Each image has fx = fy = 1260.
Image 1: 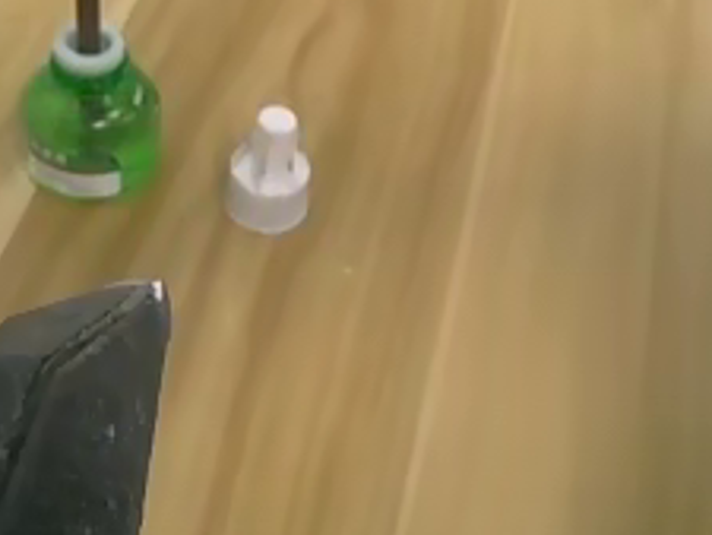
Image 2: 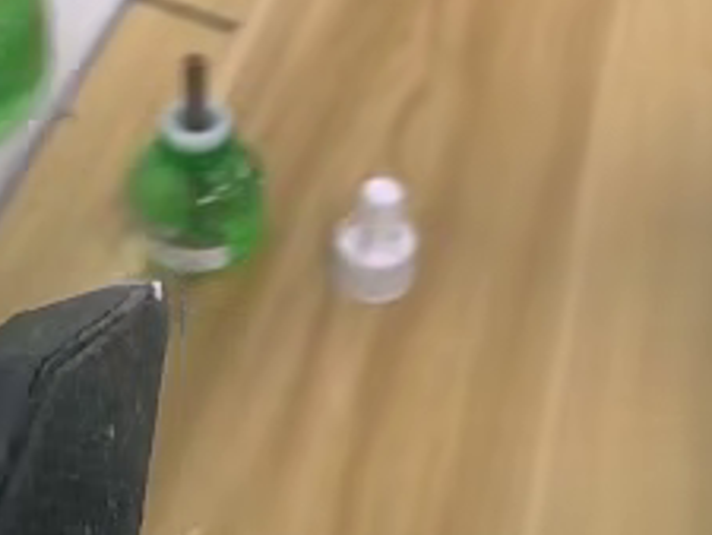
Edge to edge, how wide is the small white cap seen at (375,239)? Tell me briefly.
For the small white cap seen at (375,239), the width is 1.1 in.
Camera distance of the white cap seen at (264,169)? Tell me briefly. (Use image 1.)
The camera is separated from the white cap seen at (264,169) by 15.3 in.
